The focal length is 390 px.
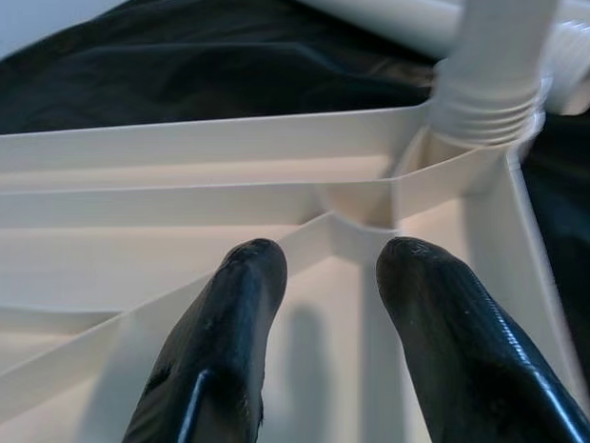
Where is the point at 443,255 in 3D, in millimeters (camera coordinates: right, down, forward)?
(30, 7, 78)

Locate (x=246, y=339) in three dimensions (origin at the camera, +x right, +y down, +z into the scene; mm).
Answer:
(-8, 19, 63)

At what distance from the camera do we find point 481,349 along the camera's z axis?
5.9 centimetres

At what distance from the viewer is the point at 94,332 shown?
0.495 feet

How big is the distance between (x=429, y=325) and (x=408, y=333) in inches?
0.47

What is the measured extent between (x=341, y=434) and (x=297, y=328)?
0.040 meters

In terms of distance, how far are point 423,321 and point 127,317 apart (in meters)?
0.124

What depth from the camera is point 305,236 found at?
166mm

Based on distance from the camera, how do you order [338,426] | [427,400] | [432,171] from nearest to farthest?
[427,400]
[338,426]
[432,171]

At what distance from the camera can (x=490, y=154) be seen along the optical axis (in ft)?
0.533

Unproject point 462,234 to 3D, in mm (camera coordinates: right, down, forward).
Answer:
(71, 6, 163)

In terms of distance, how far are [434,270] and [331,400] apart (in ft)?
0.249

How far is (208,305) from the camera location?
0.068 metres

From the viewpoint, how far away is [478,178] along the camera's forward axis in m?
0.168

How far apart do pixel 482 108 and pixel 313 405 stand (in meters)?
0.136

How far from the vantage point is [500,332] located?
59 mm

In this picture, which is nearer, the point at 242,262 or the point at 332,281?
the point at 242,262

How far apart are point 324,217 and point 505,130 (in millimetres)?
84

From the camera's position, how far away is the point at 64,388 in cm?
14.8

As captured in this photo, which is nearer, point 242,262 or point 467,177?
point 242,262

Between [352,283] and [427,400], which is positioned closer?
[427,400]

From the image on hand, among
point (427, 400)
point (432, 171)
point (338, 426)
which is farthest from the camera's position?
point (432, 171)

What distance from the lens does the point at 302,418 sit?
12.7 centimetres
